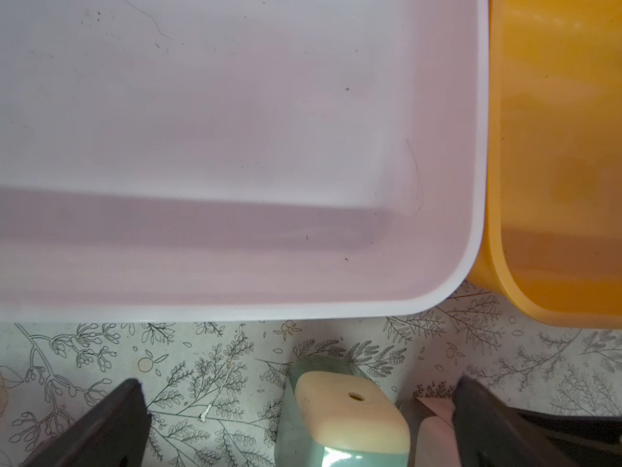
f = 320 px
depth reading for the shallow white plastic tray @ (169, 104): 21.7 cm
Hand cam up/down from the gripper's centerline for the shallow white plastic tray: Up
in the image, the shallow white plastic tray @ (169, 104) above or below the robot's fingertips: Above
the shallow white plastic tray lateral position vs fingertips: 9.0 cm left
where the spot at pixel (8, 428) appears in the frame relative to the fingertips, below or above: Below
